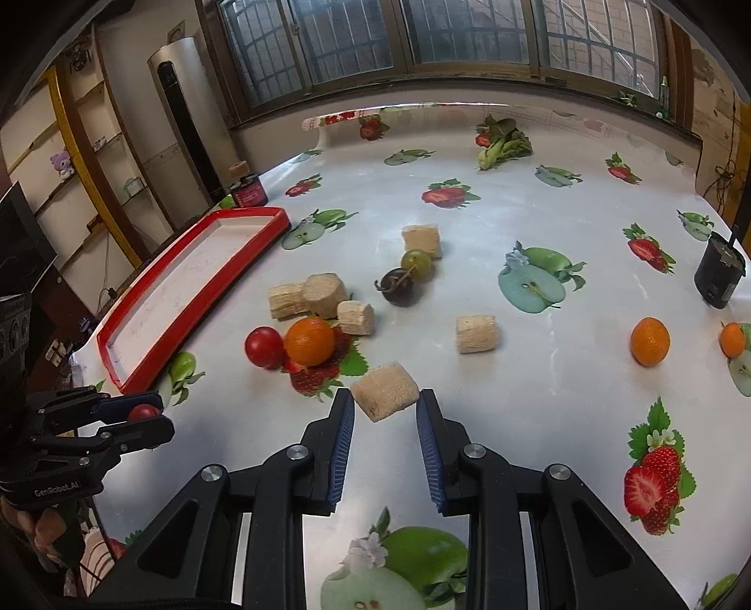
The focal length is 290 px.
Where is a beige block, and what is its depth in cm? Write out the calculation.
Position in the image: (478, 333)
Opposite edges: (476, 315), (478, 351)
Span in pixels = √((478 - 476)² + (351 - 315)²) = 36 px
Real span ≈ 2.4 cm
Distance from the camera = focal length · real span / span in pixels = 290 · 2.4 / 36 = 19.3 cm
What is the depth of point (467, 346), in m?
0.182
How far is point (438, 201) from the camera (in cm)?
33.1
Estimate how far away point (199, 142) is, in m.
1.319
